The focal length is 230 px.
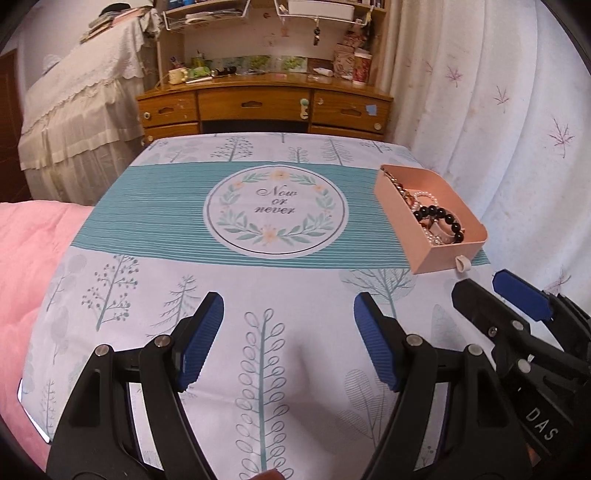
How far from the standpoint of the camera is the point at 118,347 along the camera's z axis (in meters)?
0.16

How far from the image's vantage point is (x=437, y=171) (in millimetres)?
639

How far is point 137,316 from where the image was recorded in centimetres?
18.4

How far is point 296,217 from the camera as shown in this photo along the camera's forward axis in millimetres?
299

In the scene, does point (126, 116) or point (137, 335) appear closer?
point (137, 335)

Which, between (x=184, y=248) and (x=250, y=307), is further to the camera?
(x=184, y=248)

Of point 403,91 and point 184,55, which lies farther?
point 184,55

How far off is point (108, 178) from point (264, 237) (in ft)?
4.13

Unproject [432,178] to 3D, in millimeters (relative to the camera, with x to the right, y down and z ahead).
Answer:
(256, -96, 339)

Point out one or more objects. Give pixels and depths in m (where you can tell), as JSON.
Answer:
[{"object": "pink quilt", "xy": [33, 266]}, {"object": "tablecloth", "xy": [166, 229], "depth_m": 0.273}]

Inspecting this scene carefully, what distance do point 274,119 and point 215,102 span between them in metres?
0.28

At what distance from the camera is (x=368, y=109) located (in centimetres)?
82.7

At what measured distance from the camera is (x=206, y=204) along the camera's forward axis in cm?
31.1

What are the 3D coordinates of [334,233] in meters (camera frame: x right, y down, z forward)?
(0.057, 0.001, 0.280)

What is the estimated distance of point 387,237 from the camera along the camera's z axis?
28.1 cm

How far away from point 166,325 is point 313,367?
142 mm

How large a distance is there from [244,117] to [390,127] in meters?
0.65

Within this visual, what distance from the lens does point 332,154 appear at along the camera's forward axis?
1.440 feet
